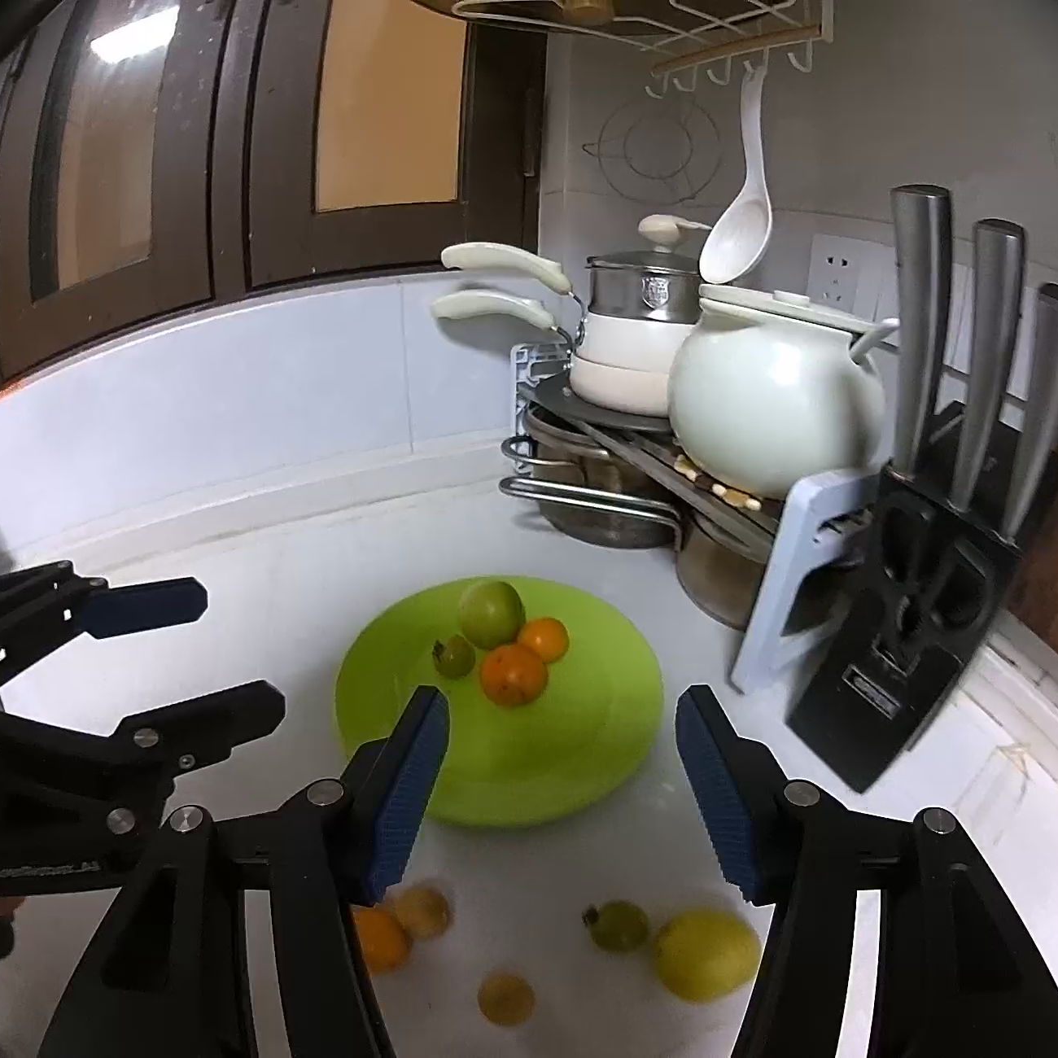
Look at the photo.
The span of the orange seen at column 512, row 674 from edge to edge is 43 millimeters.
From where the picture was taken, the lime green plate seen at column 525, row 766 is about 287 millimeters away.
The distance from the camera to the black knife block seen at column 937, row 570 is 184 millimeters.
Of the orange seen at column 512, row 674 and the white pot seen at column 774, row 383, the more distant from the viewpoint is the orange.
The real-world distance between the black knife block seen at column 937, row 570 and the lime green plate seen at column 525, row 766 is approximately 251 millimeters.
